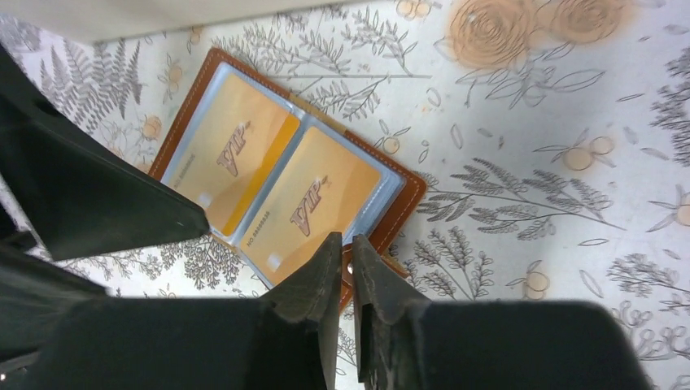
Horizontal side of the fingertips where the yellow-orange card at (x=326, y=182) appears: left
Best lateral move for the gripper to clear the card holder at (x=288, y=182): right.
